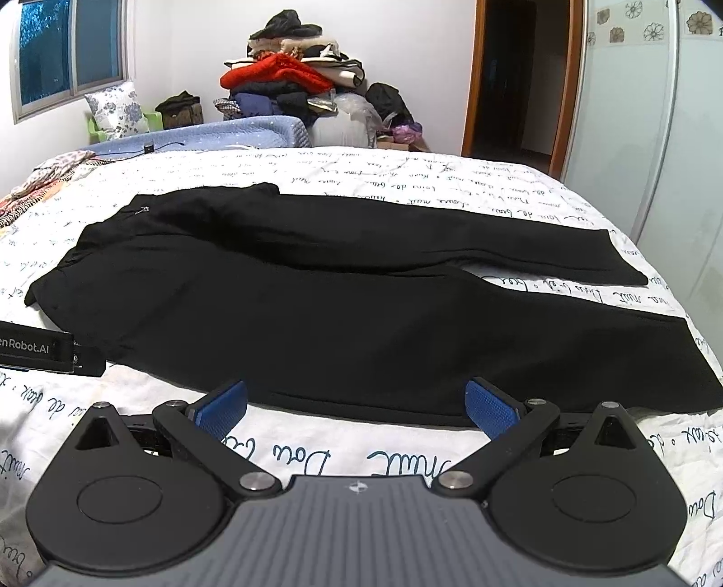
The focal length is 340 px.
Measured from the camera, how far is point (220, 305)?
29.0cm

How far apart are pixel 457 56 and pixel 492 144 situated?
1187mm

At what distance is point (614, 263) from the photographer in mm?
354

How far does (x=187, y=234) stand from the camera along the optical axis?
39.6 cm

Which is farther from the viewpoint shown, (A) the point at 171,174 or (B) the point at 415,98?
(B) the point at 415,98

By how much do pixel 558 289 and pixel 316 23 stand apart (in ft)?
8.94

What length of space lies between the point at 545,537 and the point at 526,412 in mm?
53

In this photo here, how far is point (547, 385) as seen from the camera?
0.22 meters

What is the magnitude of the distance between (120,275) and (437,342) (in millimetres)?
354

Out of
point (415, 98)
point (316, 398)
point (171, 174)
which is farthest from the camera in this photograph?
point (415, 98)

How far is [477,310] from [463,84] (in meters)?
2.54

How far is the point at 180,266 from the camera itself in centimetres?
33.9

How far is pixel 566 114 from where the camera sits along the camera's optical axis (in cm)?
113.5

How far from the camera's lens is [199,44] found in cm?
204.5

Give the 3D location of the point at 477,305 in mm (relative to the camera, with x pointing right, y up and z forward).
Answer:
(104, 1, 289)

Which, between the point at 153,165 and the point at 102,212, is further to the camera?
the point at 153,165

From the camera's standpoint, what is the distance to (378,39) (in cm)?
193.4

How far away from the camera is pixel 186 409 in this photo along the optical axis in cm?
8.9

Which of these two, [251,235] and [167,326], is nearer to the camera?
[167,326]

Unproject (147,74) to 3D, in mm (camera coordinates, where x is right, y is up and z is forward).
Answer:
(-1874, 2042, 2004)

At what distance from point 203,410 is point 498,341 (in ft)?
0.76

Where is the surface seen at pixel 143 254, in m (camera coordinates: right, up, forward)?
(-0.272, 0.065, 0.359)

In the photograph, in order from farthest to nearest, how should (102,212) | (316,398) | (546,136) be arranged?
1. (546,136)
2. (102,212)
3. (316,398)
